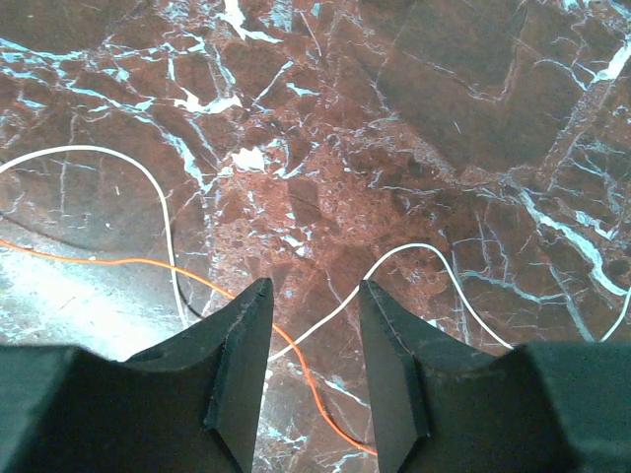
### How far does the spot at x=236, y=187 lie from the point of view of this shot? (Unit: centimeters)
25.7 centimeters

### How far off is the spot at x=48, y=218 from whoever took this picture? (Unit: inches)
9.8 inches

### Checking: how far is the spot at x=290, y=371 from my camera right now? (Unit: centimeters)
27.0 centimeters

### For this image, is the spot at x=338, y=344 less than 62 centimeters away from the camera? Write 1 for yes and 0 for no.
1

